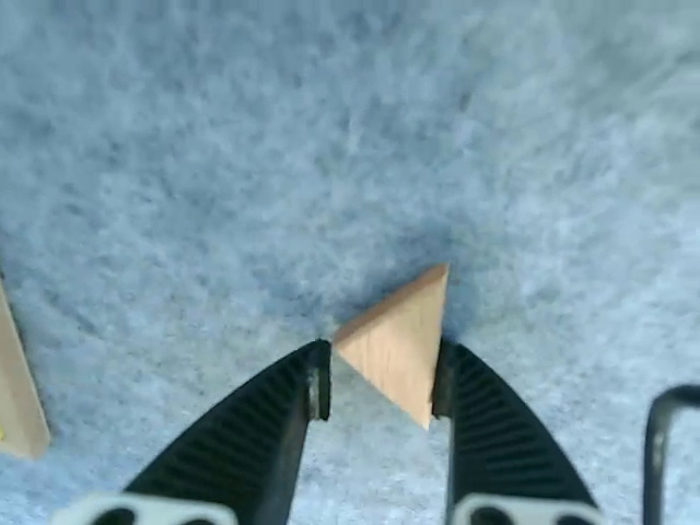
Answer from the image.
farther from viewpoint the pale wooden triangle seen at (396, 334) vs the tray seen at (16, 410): The tray.
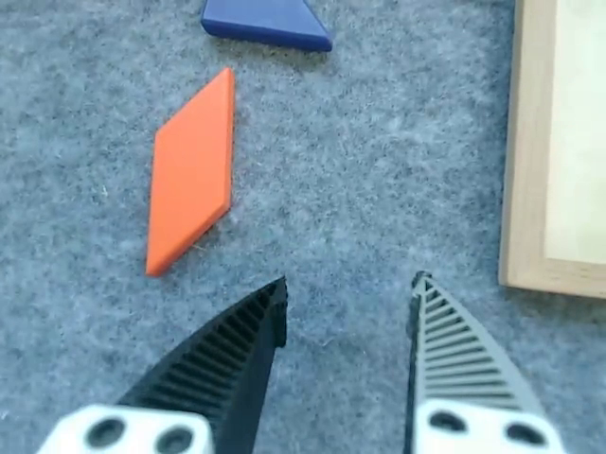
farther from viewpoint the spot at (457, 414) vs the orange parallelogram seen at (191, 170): The orange parallelogram seen at (191, 170).
